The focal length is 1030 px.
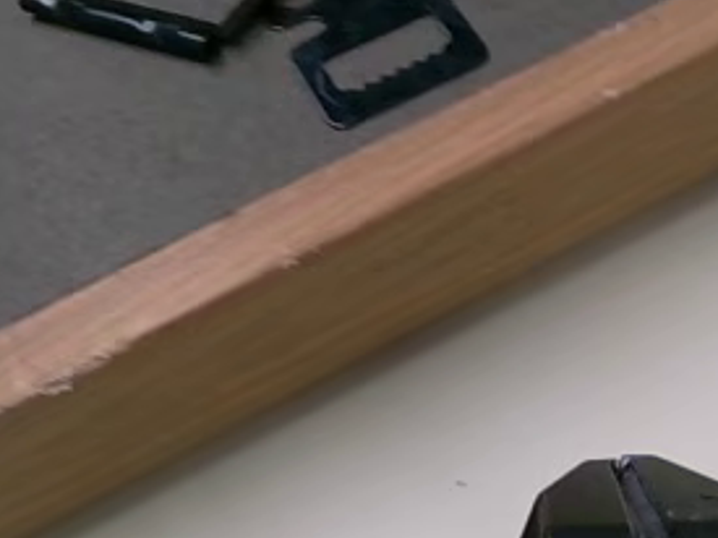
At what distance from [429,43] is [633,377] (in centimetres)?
5.2

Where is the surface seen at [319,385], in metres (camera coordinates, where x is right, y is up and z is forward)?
(-0.005, -0.016, 0.139)

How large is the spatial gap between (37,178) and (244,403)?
4.2 cm

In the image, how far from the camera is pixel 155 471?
138 mm

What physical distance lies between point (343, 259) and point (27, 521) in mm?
51

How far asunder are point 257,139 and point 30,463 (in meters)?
0.049

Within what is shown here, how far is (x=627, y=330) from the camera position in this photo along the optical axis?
0.133 meters

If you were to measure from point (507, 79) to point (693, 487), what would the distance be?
0.064 m

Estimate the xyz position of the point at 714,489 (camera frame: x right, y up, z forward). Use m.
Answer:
(0.028, -0.018, 0.079)

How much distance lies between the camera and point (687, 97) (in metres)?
0.126

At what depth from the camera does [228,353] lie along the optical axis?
4.96 inches

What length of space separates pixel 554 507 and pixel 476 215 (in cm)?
5.4

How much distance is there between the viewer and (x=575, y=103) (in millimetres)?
122

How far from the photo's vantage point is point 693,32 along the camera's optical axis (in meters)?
0.124

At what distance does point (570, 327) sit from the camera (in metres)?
0.136

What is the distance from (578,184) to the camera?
128mm

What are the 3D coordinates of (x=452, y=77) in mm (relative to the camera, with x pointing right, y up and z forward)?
(12, 25, 137)

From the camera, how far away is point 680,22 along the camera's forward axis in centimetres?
12.6
